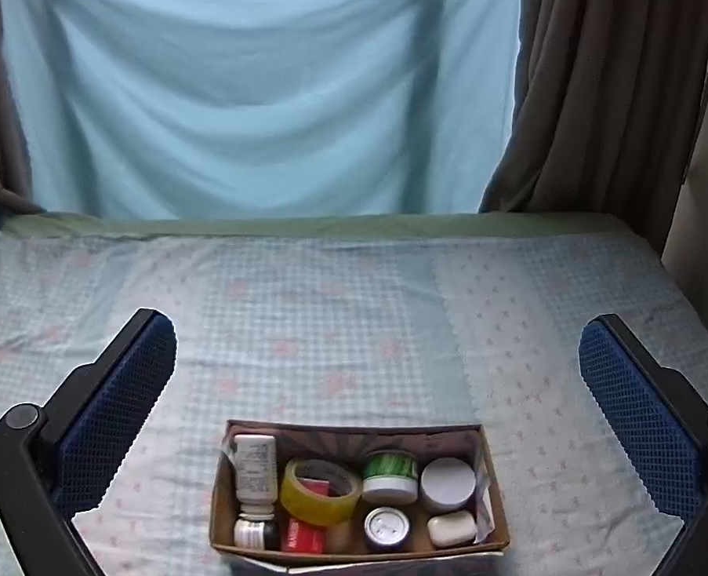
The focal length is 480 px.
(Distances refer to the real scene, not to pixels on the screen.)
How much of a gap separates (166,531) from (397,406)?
1.239ft

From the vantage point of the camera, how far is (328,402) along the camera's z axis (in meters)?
0.708

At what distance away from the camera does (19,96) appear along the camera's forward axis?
3.259 ft

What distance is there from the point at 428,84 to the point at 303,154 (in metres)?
0.351

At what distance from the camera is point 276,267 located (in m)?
0.913

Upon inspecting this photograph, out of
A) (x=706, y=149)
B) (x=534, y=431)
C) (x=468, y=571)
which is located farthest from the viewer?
(x=706, y=149)

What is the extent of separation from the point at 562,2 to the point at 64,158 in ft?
4.230

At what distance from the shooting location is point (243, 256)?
0.935 meters

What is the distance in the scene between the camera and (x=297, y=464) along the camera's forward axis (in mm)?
578

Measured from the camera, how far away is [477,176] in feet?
4.039

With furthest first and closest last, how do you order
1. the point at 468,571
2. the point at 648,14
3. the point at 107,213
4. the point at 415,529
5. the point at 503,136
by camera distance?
the point at 107,213, the point at 503,136, the point at 648,14, the point at 415,529, the point at 468,571

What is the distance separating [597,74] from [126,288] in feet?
3.359

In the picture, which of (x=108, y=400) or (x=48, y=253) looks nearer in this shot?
(x=108, y=400)

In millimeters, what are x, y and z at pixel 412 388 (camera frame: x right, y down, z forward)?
(87, 156, 727)

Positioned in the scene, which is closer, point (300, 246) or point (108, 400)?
point (108, 400)

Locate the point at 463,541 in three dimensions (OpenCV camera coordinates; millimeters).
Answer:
(130, 331, 545)

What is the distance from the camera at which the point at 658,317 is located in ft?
2.630

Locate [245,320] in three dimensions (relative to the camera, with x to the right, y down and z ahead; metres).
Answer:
(-0.186, 0.060, 0.823)

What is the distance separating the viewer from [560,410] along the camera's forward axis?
0.685m

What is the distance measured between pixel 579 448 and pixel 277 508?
42.6 centimetres

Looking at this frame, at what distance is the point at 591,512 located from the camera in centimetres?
56.0

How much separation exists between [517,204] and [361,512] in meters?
0.783
